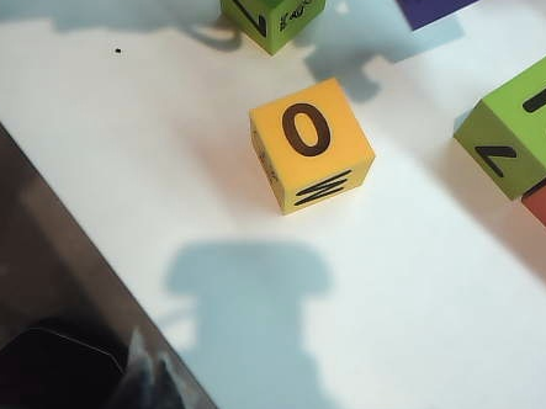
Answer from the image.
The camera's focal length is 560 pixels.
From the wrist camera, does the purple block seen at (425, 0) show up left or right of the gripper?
Right, judging by the image.

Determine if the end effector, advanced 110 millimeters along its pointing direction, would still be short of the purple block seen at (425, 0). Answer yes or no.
Yes.

